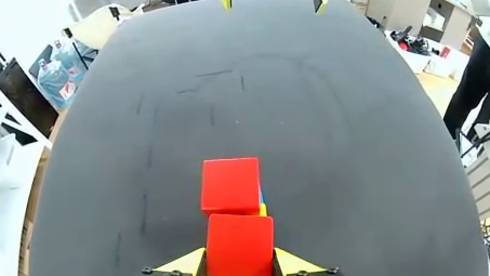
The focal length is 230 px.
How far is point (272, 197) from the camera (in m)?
0.24
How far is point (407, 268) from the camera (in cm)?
18.2
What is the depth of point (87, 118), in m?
0.33
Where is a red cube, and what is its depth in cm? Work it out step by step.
Pixel: (239, 240)
Edges: (206, 245), (273, 248)
Span in pixels = √((273 − 206)² + (248 − 245)²) = 67 px
True span ≈ 3.1 cm
Distance = focal length × true span / span in pixels = 230 × 3.1 / 67 = 10.6 cm
